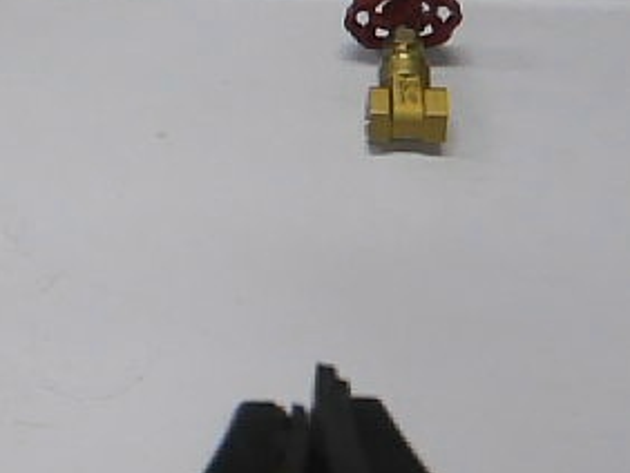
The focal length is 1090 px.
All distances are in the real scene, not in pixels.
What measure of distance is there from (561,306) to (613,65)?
0.14m

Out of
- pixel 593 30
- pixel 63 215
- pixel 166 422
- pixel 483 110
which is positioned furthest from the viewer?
pixel 593 30

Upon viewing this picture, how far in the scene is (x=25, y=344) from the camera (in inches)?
15.96

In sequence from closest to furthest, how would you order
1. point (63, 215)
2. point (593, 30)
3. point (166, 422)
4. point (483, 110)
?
point (166, 422)
point (63, 215)
point (483, 110)
point (593, 30)

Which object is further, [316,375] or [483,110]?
[483,110]

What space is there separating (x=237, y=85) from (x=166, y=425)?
6.93 inches

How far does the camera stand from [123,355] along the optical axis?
40.4cm

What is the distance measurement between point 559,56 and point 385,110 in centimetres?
10.5

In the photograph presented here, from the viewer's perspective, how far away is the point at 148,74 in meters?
0.50

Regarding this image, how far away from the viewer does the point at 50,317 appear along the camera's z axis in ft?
1.36

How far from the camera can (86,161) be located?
466 millimetres

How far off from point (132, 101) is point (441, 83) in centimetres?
14.1

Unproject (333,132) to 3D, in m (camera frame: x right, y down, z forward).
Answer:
(0.008, -0.046, 0.480)

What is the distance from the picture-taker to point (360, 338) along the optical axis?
41.2 cm

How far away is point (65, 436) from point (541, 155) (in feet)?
0.76

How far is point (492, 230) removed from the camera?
447mm

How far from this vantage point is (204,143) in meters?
0.47

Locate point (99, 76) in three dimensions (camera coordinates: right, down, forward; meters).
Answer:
(-0.098, -0.073, 0.498)

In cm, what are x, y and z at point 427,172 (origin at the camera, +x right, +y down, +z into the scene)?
(4.8, -2.7, 46.6)

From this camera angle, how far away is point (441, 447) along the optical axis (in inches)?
15.12

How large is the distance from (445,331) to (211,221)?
0.347ft

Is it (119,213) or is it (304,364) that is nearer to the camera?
(304,364)

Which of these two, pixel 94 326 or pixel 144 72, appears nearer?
pixel 94 326
